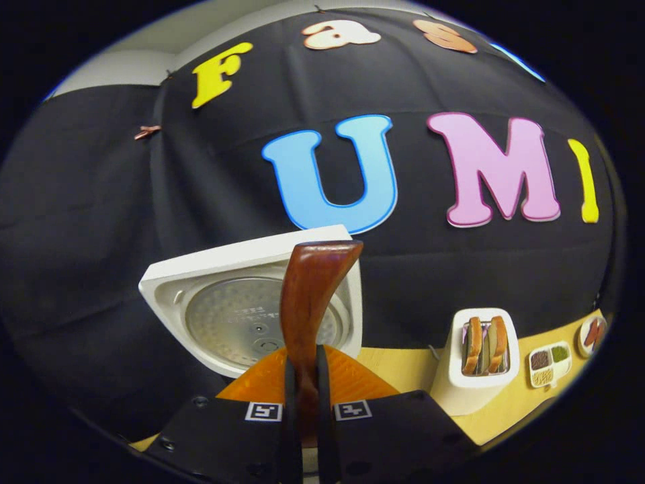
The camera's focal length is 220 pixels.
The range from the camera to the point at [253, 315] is 213mm.
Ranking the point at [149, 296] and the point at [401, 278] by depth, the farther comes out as the point at [401, 278].
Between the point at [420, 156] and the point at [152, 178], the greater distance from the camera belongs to the point at [152, 178].
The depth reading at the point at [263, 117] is 475mm.
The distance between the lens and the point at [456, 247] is 461mm.
